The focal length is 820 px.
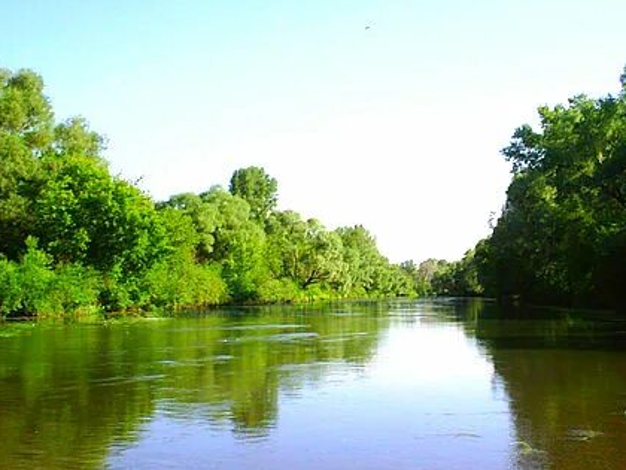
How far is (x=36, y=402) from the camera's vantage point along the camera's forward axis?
1376cm

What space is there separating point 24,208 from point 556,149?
38.1m

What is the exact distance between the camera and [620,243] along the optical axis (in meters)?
45.2

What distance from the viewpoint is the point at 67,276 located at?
48656 mm

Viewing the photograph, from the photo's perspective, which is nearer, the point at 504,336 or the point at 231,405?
the point at 231,405

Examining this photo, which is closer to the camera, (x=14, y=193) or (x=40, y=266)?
(x=40, y=266)

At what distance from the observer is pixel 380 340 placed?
30335 mm

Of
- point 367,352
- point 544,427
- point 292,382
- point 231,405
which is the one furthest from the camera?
point 367,352

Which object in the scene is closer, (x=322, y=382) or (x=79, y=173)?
(x=322, y=382)

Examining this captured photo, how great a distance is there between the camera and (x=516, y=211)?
69776 millimetres

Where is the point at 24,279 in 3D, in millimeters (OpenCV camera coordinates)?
(-15387, 2410, 44217)

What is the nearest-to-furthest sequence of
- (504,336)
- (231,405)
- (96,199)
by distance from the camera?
(231,405) < (504,336) < (96,199)

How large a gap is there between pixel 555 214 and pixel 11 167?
1506 inches

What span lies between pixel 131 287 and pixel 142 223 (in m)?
4.38

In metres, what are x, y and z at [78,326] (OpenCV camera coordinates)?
(-11.13, 4.33, 39.10)

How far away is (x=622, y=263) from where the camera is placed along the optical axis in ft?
160

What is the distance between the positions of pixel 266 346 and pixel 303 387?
10403mm

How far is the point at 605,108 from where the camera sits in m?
57.1

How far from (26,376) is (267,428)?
8.21 m

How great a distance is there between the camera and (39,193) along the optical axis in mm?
57650

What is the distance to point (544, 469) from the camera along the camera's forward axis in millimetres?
8631

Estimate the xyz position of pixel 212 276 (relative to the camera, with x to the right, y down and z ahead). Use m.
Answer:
(-9.54, 3.99, 78.03)

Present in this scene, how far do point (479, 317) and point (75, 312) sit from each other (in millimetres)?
25375
